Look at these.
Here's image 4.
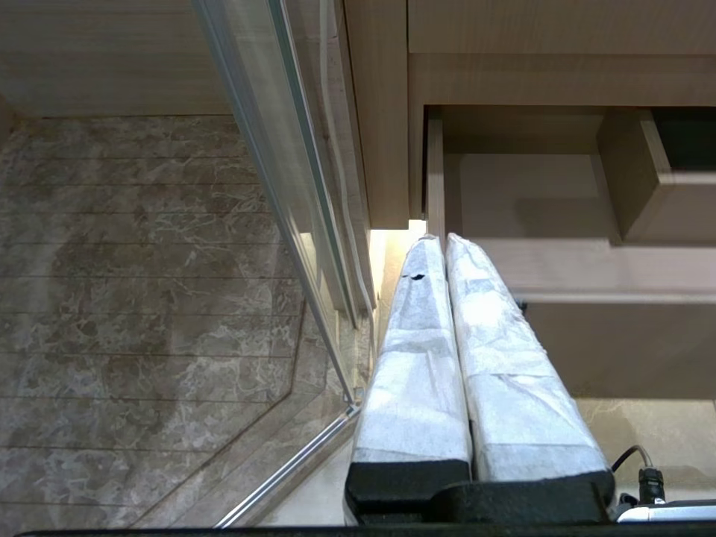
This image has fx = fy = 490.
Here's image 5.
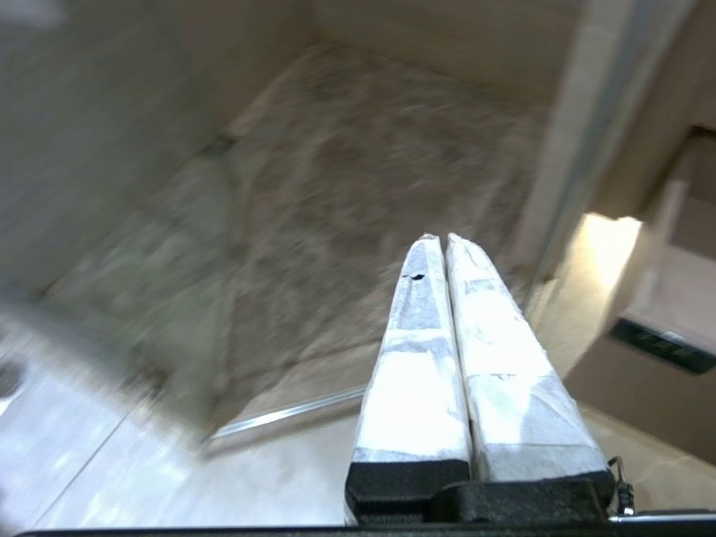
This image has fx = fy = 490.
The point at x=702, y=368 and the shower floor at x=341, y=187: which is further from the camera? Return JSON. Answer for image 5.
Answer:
{"estimate": "shower floor at x=341, y=187"}
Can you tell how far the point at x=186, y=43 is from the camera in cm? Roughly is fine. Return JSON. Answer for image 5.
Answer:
{"estimate_cm": 103}
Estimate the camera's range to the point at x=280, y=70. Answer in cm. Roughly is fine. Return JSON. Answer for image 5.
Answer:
{"estimate_cm": 129}
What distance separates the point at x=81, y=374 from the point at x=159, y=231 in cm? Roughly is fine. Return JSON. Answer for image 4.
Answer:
{"estimate_cm": 29}
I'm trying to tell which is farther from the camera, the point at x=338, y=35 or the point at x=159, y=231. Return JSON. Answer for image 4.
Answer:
{"estimate": "point at x=159, y=231"}
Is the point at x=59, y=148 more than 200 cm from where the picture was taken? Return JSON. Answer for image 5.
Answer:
{"estimate": false}
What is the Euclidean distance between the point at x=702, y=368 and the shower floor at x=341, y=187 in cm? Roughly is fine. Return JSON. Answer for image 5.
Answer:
{"estimate_cm": 78}
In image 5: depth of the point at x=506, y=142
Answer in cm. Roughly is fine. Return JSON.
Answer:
{"estimate_cm": 112}
